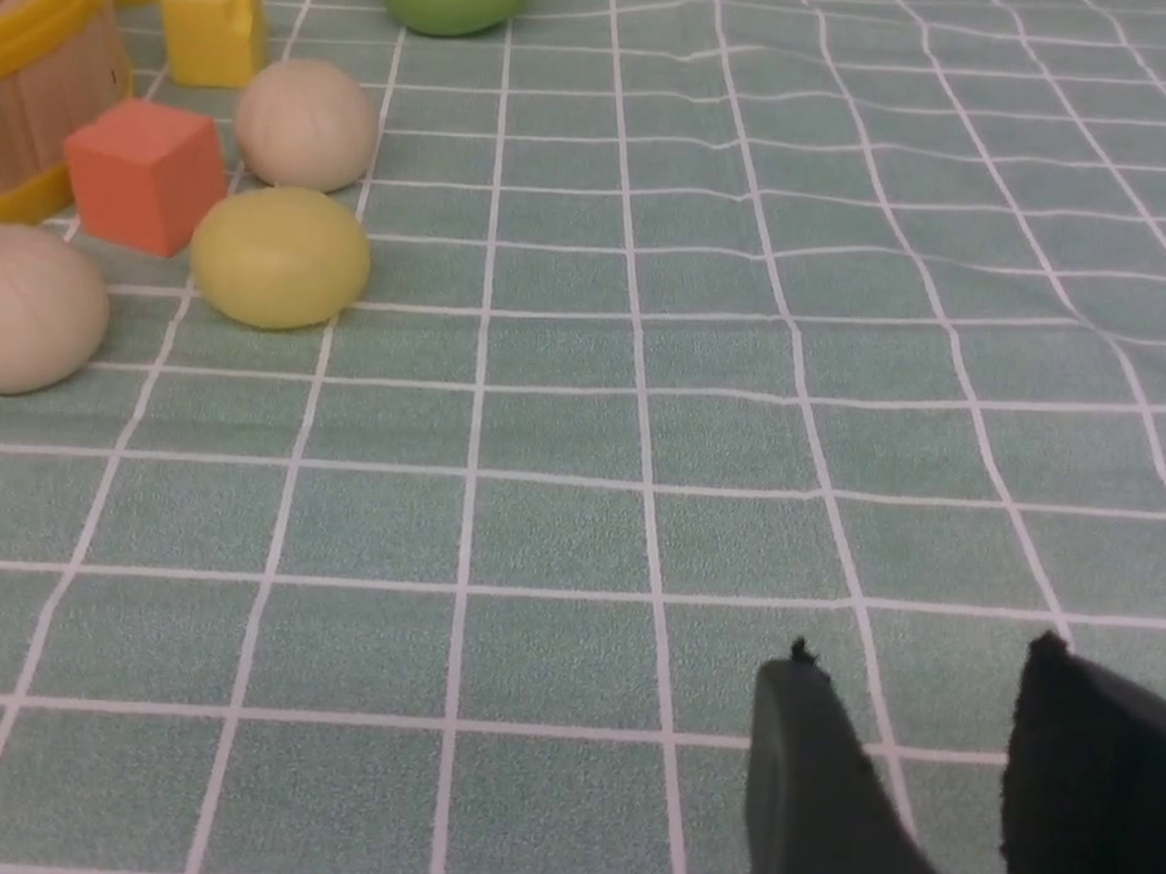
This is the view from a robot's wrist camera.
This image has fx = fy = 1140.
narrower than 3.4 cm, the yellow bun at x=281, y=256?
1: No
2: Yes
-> 1
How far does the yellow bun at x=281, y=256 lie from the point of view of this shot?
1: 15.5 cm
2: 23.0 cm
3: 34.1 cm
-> 3
